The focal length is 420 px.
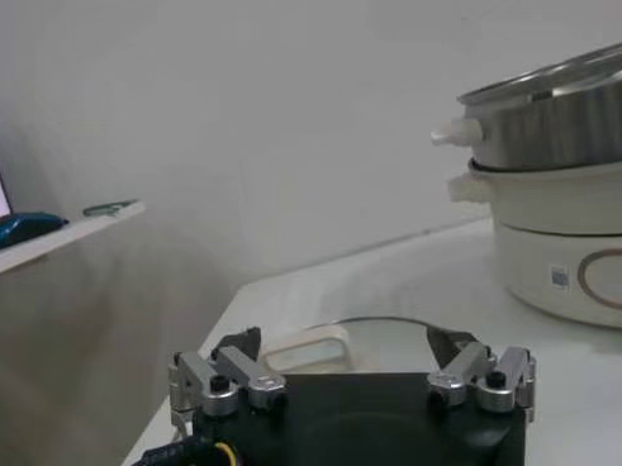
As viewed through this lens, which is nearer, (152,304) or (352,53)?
(352,53)

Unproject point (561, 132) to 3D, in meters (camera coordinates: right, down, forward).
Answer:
(0.191, -0.077, 0.310)

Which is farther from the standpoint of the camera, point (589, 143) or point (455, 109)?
point (455, 109)

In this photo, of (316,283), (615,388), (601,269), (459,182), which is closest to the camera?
(615,388)

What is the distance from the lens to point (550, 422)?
0.909 ft

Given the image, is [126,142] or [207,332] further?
[207,332]

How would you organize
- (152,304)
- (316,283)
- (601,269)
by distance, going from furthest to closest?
(152,304), (316,283), (601,269)

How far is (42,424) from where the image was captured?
97.1cm

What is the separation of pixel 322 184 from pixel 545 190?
44.7 centimetres

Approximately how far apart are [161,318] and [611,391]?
2.540ft

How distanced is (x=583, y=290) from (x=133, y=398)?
0.91 m

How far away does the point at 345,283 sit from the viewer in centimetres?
63.7

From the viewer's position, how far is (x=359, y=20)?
666 millimetres

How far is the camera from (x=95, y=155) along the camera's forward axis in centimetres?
78.2

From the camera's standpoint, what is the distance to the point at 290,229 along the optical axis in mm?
774

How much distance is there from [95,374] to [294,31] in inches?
31.91

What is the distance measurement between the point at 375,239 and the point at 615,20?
0.50 metres

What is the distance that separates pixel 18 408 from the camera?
967 mm

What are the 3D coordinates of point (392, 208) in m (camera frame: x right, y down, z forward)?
(0.145, -0.044, 0.740)

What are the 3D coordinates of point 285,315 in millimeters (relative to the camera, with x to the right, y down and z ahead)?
(-35, 118, 591)

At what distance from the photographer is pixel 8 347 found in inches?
36.45

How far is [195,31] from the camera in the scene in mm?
702

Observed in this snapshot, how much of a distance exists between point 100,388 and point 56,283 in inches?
9.95
